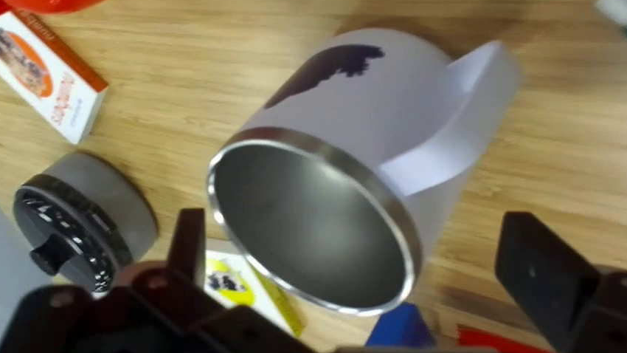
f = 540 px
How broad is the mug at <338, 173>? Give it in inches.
Probably around 3.2 inches.
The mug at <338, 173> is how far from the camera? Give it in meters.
I'd say 0.181 meters.
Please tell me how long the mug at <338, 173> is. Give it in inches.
That's around 4.9 inches.
